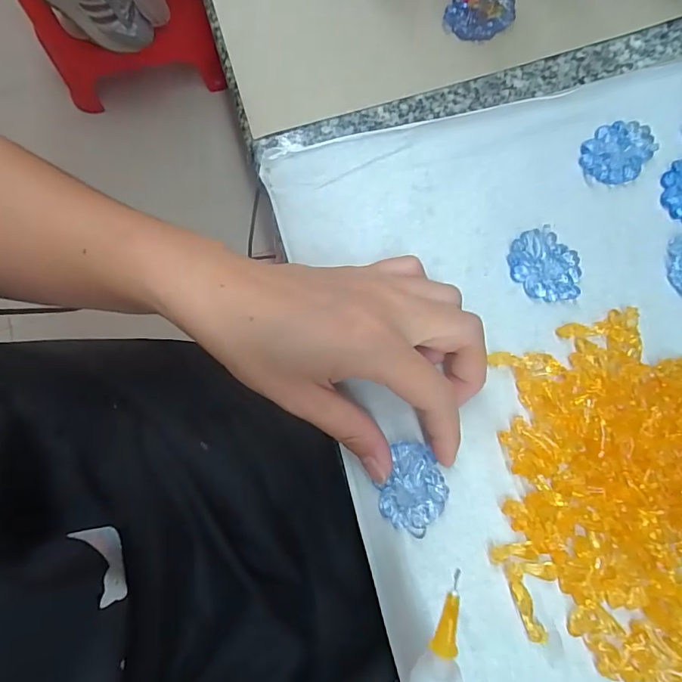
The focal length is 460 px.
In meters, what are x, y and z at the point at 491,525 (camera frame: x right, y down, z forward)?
(0.066, 0.081, 0.203)

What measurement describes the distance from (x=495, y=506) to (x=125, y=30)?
1086 millimetres

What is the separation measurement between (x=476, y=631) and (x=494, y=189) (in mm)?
206

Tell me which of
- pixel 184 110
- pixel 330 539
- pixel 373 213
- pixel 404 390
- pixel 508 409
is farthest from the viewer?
pixel 184 110

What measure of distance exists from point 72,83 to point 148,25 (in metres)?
0.340

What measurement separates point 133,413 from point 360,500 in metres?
0.166

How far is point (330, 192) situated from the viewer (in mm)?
239

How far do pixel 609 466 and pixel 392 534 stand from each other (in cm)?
9.6

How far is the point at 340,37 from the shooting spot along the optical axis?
1.197 feet

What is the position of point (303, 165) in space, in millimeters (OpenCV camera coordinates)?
(-19, -91, 240)

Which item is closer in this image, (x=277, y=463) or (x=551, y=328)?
(x=551, y=328)

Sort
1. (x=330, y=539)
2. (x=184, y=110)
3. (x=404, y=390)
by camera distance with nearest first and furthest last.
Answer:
(x=404, y=390), (x=330, y=539), (x=184, y=110)

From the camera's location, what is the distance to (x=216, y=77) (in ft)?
3.603

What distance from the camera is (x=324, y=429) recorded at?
0.193 metres

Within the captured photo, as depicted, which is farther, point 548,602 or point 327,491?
point 327,491

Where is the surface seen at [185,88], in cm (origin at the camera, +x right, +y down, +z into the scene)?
(-38.4, -62.5, 114.1)

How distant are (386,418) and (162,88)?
1240 mm

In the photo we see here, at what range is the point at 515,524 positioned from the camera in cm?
19.9

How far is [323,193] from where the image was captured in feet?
0.784

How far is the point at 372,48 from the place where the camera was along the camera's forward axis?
0.377 metres

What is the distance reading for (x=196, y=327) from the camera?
183mm

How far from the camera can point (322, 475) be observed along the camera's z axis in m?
0.317

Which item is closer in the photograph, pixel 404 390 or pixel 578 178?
pixel 404 390
